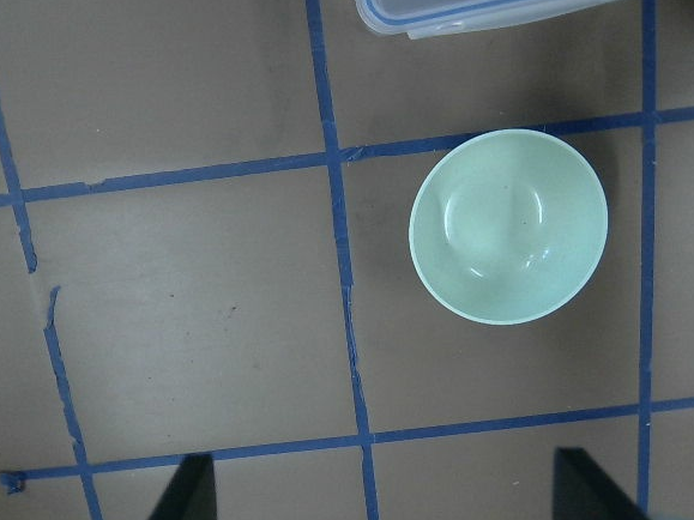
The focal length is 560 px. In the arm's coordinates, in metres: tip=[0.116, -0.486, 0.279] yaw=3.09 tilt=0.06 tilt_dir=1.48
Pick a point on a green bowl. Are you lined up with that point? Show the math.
Green bowl: at (507, 225)
Where the gripper would land: (355, 272)
Offset right in the picture ≈ 0.118 m
Offset up in the picture ≈ 0.035 m
Picture right, in the arm's axes = (cos(yaw), sin(yaw)) = (cos(3.09), sin(3.09)) = (-0.999, 0.052)
Picture up, in the arm's axes = (-sin(yaw), cos(yaw)) = (-0.052, -0.999)
Move = offset right × picture right + offset up × picture up = 0.118 × (-0.999, 0.052) + 0.035 × (-0.052, -0.999) = (-0.120, -0.029) m
Goal = tip + move = (0.116, -0.486) + (-0.120, -0.029) = (-0.004, -0.515) m
Distance to move = √((-0.120)² + (-0.029)²) = 0.123 m
Lined up (within 0.02 m)? 0.123 ≥ 0.02, so no
